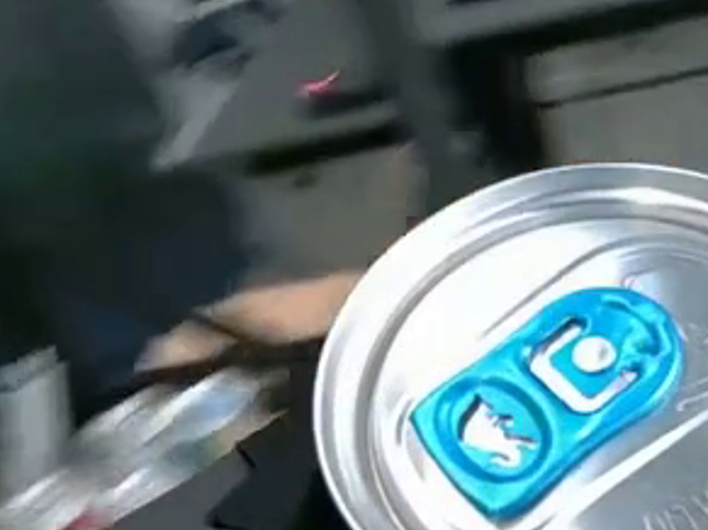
Assess if pixel 672,122 is at a larger distance from the camera than pixel 553,392. (yes/no) Yes
Could you figure out which of pixel 358,61 and pixel 20,392 is farther away? pixel 358,61
Checking: how far is pixel 312,499 from my camera right now? Use cm. Number only. 6.9
distance camera pixel 597,149
Use cm. Number only. 250.8
Distance between pixel 665,66 and pixel 597,149 please
Use cm. Number only. 59.8
I want to know how far pixel 553,392 is from pixel 672,122. Use cm. Number only. 266.7
Distance between pixel 312,499 and pixel 358,61 please
Use cm. Number only. 108.9
Can you tell how far pixel 665,66 is from the camera? Use cm. Number only. 279.7
